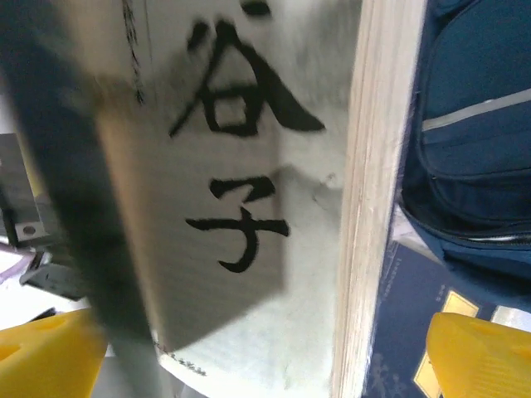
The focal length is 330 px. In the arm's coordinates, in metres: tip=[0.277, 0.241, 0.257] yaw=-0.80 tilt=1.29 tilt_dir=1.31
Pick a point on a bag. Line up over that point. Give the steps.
Bag: at (465, 201)
Where the gripper would land: right of the image
Offset right in the image: about -0.026 m
Offset up in the image: about 0.112 m
Image right, in the arm's axes = (cos(yaw), sin(yaw)) = (cos(-0.80), sin(-0.80)) = (0.697, -0.717)
Image up, in the arm's axes = (-sin(yaw), cos(yaw)) = (0.717, 0.697)
Move = offset right * image right + offset up * image up = -0.026 * (0.697, -0.717) + 0.112 * (0.717, 0.697) = (0.062, 0.097) m
Target = tip + move = (0.277, 0.241) + (0.062, 0.097) = (0.339, 0.338) m
Length of the move = sqrt(0.062^2 + 0.097^2) = 0.115 m
Already lined up (within 0.02 m)? 0.115 >= 0.02, so no
